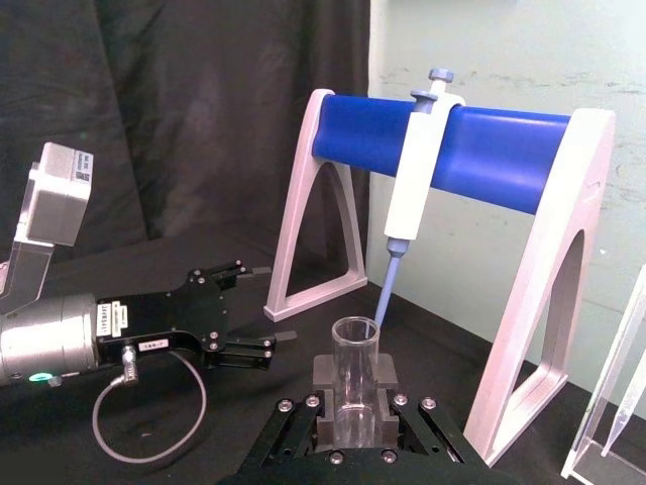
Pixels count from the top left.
depth of the spot at (408, 69): 770 mm
depth at the spot at (383, 307): 359 mm
depth at the spot at (150, 123): 650 mm
